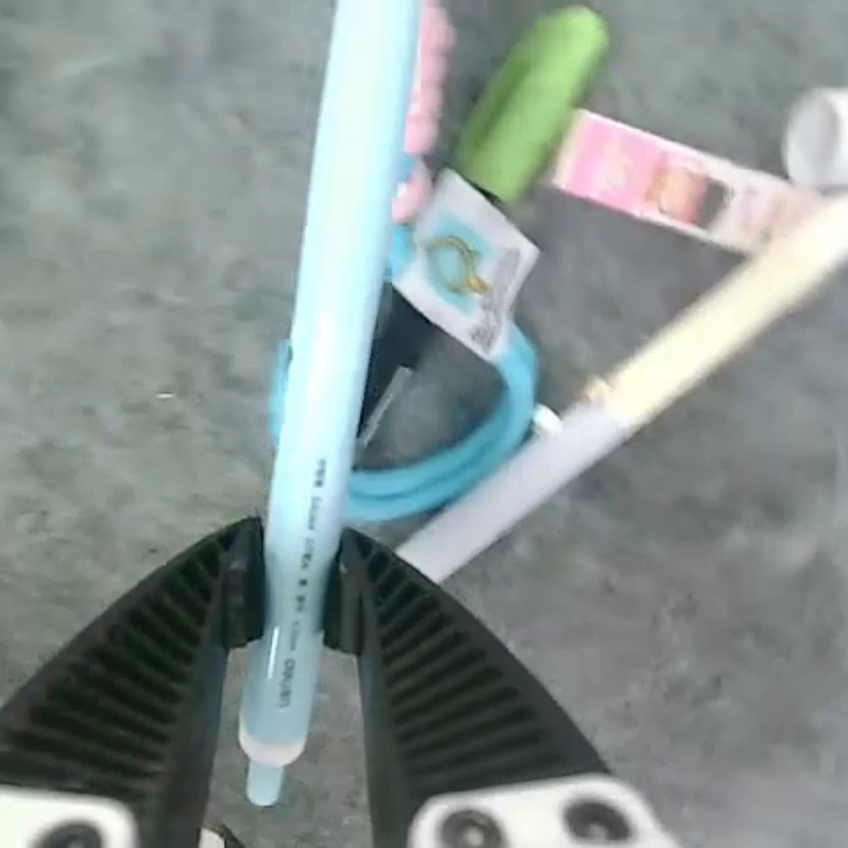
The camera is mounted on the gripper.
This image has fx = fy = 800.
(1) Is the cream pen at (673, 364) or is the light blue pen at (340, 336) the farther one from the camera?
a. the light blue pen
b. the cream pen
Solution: b. the cream pen
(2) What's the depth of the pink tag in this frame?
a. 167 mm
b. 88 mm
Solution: a. 167 mm
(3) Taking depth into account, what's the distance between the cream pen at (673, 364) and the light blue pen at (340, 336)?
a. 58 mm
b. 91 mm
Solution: b. 91 mm
